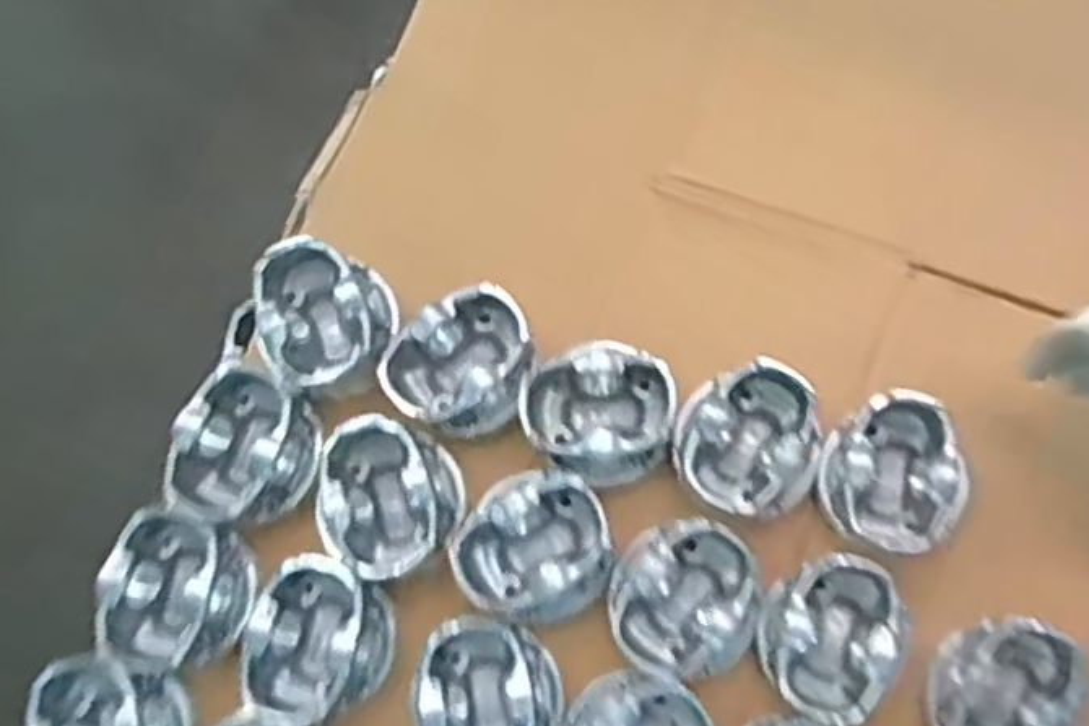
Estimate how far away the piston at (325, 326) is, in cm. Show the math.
Edge pixels: (314, 238), (314, 396)
True span ≈ 8.9 cm
Apparent span = 396 - 238 = 158 px
Focal length ≈ 1040 px
Distance = focal length × true span / apparent span = 1040 × 8.9 / 158 = 58.6 cm
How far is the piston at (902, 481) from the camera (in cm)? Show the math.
Edge pixels: (897, 387), (896, 554)
True span ≈ 9.3 cm
Apparent span = √((897 - 896)² + (554 - 387)²) = 167 px
Distance = focal length × true span / apparent span = 1040 × 9.3 / 167 = 57.9 cm
